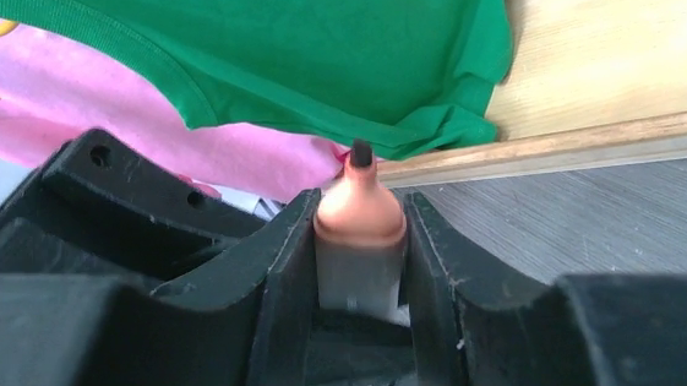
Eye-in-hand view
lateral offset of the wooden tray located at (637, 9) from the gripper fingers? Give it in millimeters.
240 millimeters right
